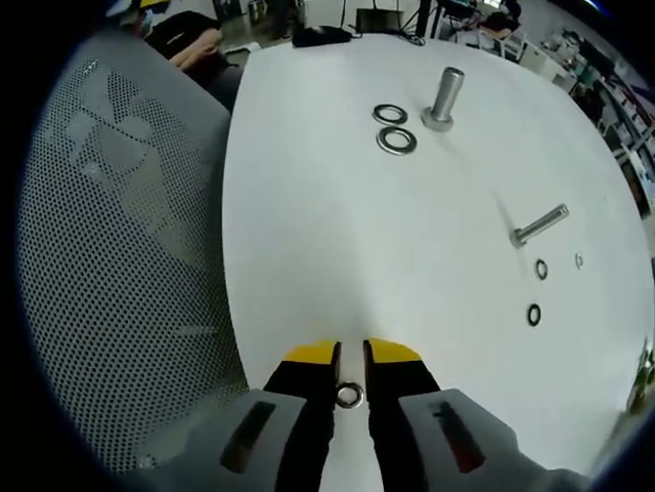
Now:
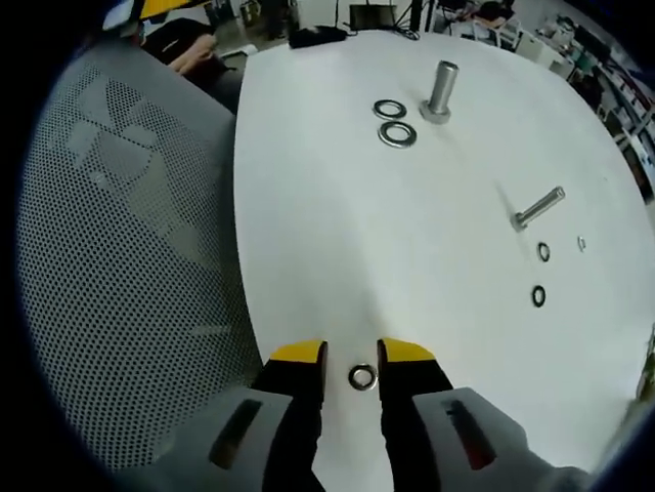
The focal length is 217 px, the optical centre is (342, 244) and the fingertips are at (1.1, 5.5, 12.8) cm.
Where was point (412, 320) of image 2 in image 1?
[406, 328]
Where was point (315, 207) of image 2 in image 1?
[308, 211]
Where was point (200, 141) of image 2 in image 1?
[195, 138]
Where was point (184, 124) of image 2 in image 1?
[181, 120]
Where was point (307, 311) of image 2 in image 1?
[295, 316]
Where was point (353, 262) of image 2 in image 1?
[346, 269]
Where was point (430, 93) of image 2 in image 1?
[433, 100]
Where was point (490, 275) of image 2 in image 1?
[487, 291]
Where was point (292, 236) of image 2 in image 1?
[281, 239]
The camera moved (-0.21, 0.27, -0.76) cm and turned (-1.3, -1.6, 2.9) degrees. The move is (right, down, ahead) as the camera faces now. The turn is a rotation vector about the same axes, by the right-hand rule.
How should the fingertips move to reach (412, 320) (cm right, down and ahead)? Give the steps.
Match in image 1: (406, 328)
Lens distortion: small
Without the rotation = (406, 328) rotated by (1.3, 1.6, -2.9) degrees = (416, 320)
Shift in x = 416 - 412 = 4 px, too small to triangulate
Depth by eye: about 13.2 cm
Right of the camera: about 4.6 cm
Down from the camera: about 5.0 cm
Offset = (right, down, depth) - fingertips = (4.6, 5.0, 13.2) - (1.1, 5.5, 12.8) = (3.5, -0.5, 0.4) cm
Would the fingertips close on that exact spot? maybe
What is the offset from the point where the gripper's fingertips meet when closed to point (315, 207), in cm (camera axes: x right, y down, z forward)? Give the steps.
Match in image 1: (308, 211)
Lens distortion: small
Without the rotation = (308, 211) rotated by (1.3, 1.6, -2.9) degrees = (312, 208)
Shift in x = 312 - 315 = -3 px, too small to triangulate
Depth by eye: about 16.2 cm
Right of the camera = (x - centre x) * depth / focal length = (315 - 342) * 16.2 / 217 = -2.0 cm
Down from the camera = (y - centre y) * depth / focal length = (207 - 244) * 16.2 / 217 = -2.8 cm
Offset = (right, down, depth) - fingertips = (-2.0, -2.8, 16.2) - (1.1, 5.5, 12.8) = (-3.1, -8.3, 3.4) cm
Would the fingertips close on that exact spot? no
